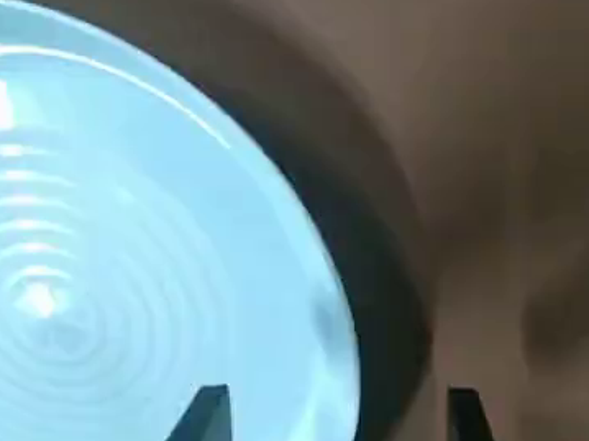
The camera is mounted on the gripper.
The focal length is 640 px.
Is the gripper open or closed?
Open

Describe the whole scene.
A shiny light blue plate with concentric rings at its centre fills the left side of the view, on a brown surface. It casts a dark shadow to its right. Two dark gripper tips show at the bottom edge.

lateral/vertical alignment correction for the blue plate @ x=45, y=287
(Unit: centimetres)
Aligning the claw with the blue plate @ x=45, y=287 in the tool frame takes 8.7cm to the left and 2.3cm up.

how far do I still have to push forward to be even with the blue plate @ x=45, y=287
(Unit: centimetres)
For the fingertips to be even with the blue plate @ x=45, y=287, the arm must advance 2.9cm.

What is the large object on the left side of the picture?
A light blue plate

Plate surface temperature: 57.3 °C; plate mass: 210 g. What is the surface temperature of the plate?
The plate's surface temperature is 57.3 °C.

